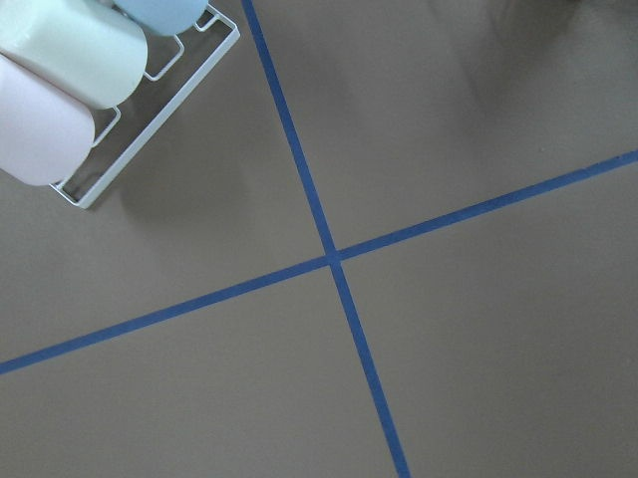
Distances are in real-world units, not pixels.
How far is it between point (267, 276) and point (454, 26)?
29.5 cm

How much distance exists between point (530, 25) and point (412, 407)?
371 mm

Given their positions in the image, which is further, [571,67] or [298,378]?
[571,67]

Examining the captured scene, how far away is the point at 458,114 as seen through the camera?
0.426m

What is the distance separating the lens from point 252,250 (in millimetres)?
412

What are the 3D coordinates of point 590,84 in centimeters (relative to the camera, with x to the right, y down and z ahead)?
(25.1, -14.6, 42.8)

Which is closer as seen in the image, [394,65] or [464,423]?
[464,423]

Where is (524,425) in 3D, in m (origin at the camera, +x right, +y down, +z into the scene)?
(0.171, 0.154, 0.386)

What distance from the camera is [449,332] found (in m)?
0.398

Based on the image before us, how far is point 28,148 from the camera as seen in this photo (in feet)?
1.030

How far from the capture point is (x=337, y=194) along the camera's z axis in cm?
41.7

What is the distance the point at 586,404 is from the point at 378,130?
29.6cm

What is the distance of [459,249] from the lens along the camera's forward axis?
0.407 m

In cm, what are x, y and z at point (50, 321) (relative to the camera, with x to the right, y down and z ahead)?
(-23.8, 7.0, 41.0)

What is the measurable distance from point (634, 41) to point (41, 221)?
0.577 m

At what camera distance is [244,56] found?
44.1 cm

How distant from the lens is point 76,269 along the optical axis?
1.361 feet

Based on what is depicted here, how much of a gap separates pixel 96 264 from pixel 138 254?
39mm

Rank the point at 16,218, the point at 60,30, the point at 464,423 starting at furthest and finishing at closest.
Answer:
the point at 16,218 → the point at 464,423 → the point at 60,30

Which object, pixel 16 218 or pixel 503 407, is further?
pixel 16 218

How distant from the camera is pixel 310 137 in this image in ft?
1.398

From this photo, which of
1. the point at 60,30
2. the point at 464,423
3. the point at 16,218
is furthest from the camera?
the point at 16,218

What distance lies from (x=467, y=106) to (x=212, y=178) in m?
0.243
